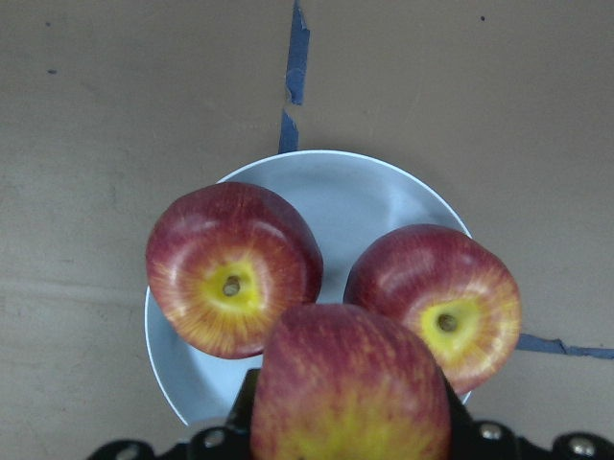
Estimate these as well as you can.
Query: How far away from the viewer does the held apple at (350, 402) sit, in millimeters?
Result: 106
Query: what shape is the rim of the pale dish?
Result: round, like a circle
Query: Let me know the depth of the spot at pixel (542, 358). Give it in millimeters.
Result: 261
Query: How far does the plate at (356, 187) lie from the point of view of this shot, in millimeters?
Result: 235
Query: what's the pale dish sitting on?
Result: a flat brownish-grey surface
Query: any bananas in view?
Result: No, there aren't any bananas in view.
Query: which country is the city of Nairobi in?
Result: Nairobi is in Kenya.
